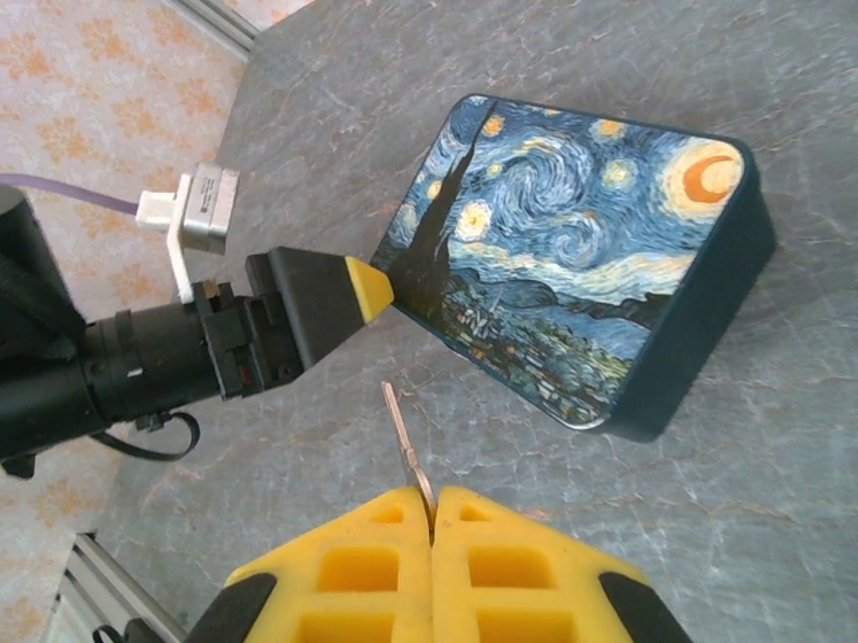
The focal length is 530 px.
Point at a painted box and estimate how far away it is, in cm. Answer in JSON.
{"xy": [582, 253], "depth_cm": 22.6}
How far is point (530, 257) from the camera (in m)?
0.243
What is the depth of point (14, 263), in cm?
21.0
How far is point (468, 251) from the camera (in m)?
0.269
